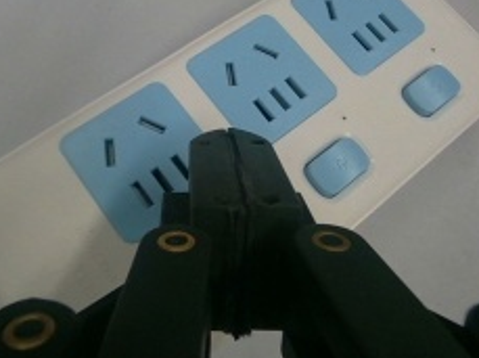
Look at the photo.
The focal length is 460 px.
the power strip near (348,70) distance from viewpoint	14 cm.
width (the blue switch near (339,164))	1 cm.
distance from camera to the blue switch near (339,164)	13 cm.
